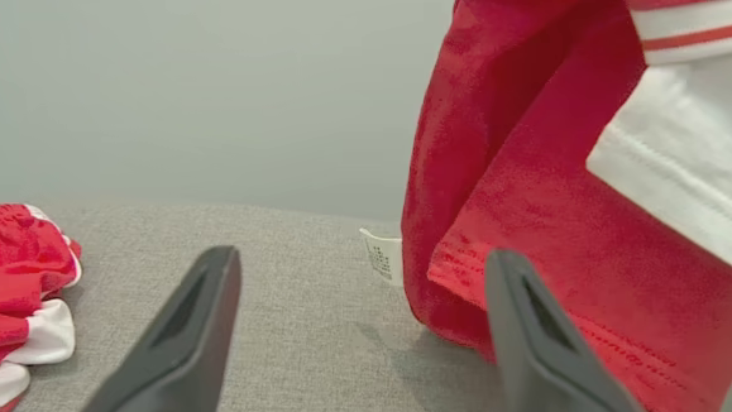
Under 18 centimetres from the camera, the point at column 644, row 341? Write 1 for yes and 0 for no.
0
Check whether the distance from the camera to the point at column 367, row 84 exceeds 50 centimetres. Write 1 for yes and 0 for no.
1
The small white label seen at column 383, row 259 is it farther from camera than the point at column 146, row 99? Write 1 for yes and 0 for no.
0
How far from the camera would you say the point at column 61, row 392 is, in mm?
271
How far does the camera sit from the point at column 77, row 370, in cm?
28.3
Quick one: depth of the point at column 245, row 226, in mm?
437
